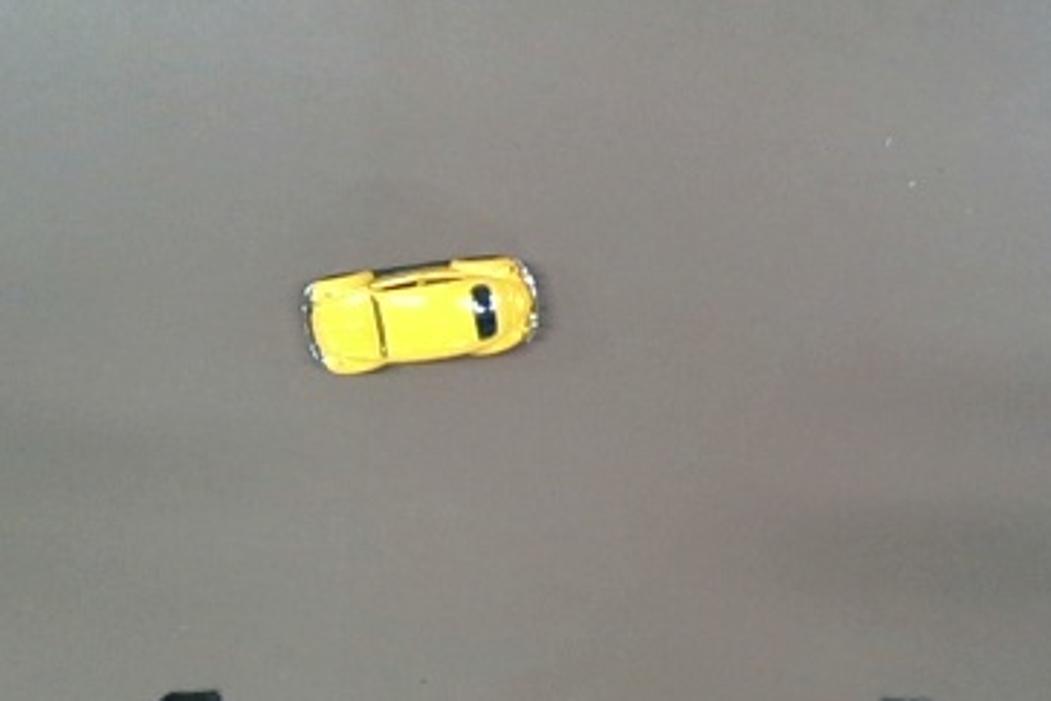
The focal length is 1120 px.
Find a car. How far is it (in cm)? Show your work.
Location: (374, 320)
Edges: (309, 329), (535, 297)
Size in pixels = sqrt((535 - 309)^2 + (329 - 297)^2) = 228 px
Real size ≈ 10.9 cm
Depth = focal length * real size / size in pixels = 1120 * 10.9 / 228 = 53.5 cm
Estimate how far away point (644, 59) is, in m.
0.533
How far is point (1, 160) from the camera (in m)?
0.540
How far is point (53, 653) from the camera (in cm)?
58.7
